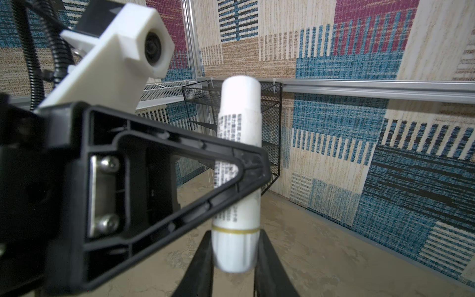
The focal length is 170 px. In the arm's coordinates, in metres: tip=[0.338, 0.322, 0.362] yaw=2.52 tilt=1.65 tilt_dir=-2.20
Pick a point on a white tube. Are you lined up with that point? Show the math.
White tube: at (239, 123)
Spot straight below the gripper: (233, 242)
Offset right in the picture ≈ 0.006 m
Offset up in the picture ≈ 0.014 m
Picture right, in the arm's axes = (cos(yaw), sin(yaw)) = (cos(2.52), sin(2.52)) = (-0.813, 0.582)
Picture up, in the arm's axes = (-sin(yaw), cos(yaw)) = (-0.582, -0.813)
Move = offset right × picture right + offset up × picture up = 0.006 × (-0.813, 0.582) + 0.014 × (-0.582, -0.813) = (-0.013, -0.008) m
Target = tip + move = (0.338, 0.322) + (-0.013, -0.008) = (0.325, 0.314) m
Distance to move = √((-0.013)² + (-0.008)²) = 0.015 m
Lined up (within 0.02 m)? 0.015 < 0.02, so yes
